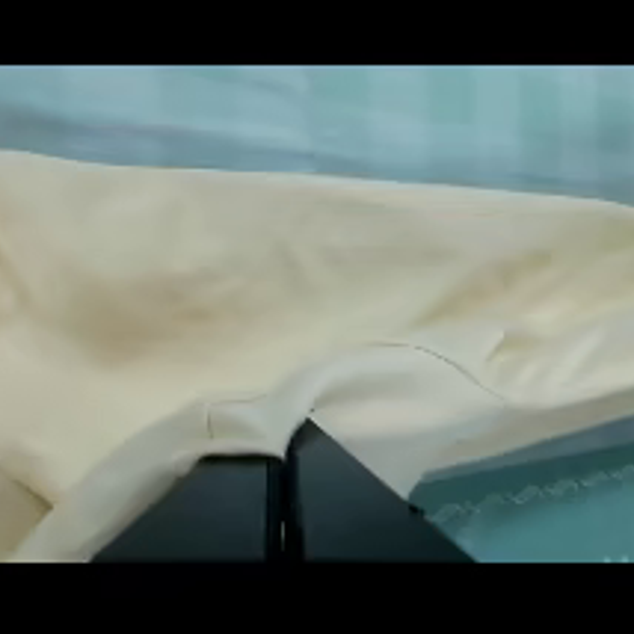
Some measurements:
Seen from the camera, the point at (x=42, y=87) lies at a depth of 11.0 in.
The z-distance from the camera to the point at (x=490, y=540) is 16.4 in.
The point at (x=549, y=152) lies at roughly 17.9 in from the camera.
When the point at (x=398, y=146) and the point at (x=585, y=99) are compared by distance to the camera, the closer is the point at (x=398, y=146).
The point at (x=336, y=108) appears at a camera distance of 14.2 in.
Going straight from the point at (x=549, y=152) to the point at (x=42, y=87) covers 12.2 in.
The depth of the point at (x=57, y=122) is 11.1 in.
